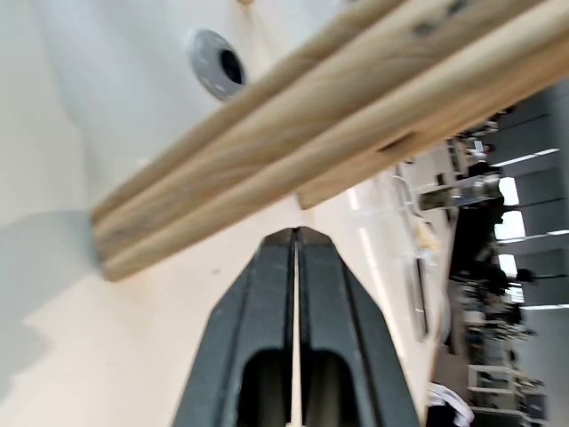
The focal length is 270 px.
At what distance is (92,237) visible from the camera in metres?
0.123

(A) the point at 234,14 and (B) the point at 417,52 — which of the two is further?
(A) the point at 234,14

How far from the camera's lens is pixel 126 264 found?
11.5 centimetres

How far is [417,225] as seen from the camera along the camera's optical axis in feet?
2.275

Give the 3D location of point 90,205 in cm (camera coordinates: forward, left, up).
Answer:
(12.5, 9.2, 1.0)

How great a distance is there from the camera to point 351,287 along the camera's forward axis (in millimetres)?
68

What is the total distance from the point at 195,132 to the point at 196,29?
174 mm

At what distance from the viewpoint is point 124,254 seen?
0.112 meters

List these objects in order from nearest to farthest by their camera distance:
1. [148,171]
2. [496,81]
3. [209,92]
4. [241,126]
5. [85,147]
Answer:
1. [496,81]
2. [241,126]
3. [148,171]
4. [85,147]
5. [209,92]

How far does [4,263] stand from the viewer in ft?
0.322

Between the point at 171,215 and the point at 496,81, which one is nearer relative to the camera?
the point at 496,81

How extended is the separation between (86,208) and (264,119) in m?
0.102

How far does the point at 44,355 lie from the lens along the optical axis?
0.338 feet

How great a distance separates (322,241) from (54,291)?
0.110 m

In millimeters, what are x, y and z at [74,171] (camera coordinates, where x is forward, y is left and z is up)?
(123, 97, 25)

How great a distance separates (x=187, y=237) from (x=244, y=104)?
0.162 feet

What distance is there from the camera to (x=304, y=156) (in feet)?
0.232

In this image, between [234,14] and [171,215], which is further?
[234,14]

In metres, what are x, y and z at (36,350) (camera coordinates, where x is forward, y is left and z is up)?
(0.101, 0.096, -0.047)

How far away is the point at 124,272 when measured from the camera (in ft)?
0.389

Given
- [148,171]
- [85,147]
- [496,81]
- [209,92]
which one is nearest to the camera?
[496,81]

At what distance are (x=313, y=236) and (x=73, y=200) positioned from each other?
11.0cm
